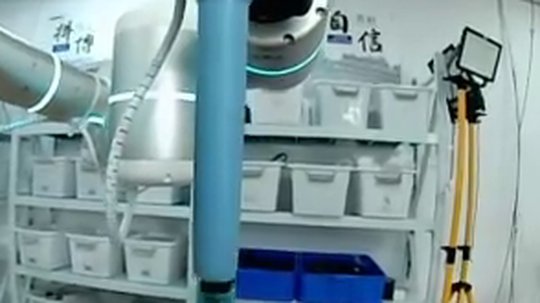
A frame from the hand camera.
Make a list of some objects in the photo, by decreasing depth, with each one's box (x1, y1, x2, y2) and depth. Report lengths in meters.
- white plastic bin: [31, 158, 75, 198], 2.066 m
- white plastic bin: [17, 228, 70, 270], 2.027 m
- white plastic bin: [68, 233, 123, 277], 2.009 m
- white plastic bin: [125, 233, 187, 285], 1.967 m
- white metal shelf: [17, 264, 187, 301], 1.918 m
- white plastic bin: [248, 84, 305, 125], 1.815 m
- white plastic bin: [314, 81, 371, 130], 1.789 m
- blue plastic bin: [237, 250, 298, 303], 1.785 m
- white plastic bin: [241, 162, 283, 211], 1.778 m
- white plastic bin: [288, 163, 351, 217], 1.716 m
- white plastic bin: [353, 165, 415, 219], 1.694 m

